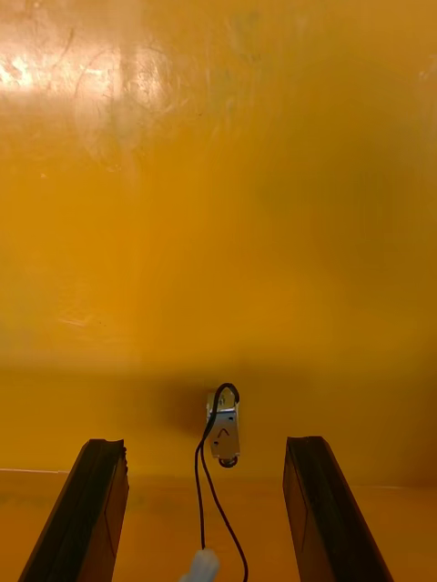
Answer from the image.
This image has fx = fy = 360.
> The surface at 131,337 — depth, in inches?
4.6 inches
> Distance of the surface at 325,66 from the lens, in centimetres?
8.6 centimetres
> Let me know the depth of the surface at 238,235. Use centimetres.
10.4 centimetres
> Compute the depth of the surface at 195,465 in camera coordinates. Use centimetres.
14.0 centimetres
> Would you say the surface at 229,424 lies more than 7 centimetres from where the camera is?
yes
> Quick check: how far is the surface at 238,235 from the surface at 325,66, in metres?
0.047 metres
